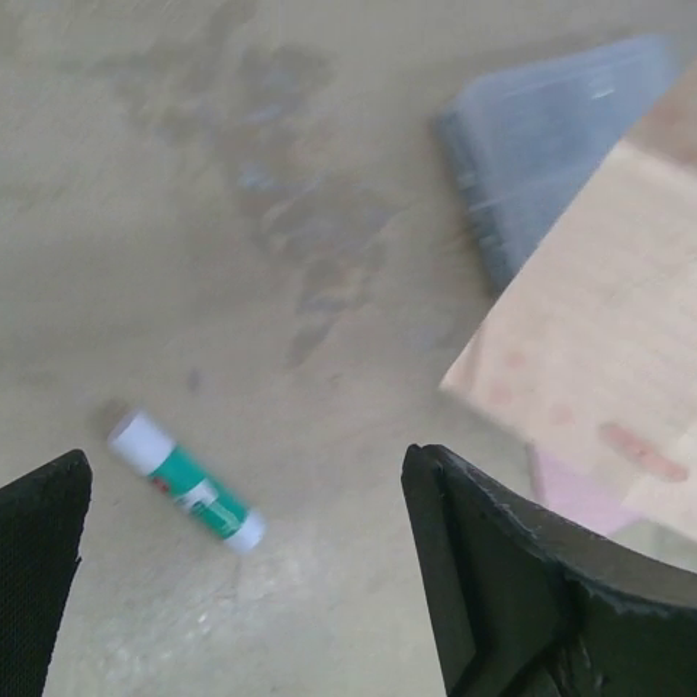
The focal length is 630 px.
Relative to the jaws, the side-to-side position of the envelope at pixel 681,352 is 12.8 cm right.
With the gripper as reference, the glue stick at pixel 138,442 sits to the left.
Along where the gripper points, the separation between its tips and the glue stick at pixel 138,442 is 6.6 cm.
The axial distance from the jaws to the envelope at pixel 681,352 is 4.6 cm.
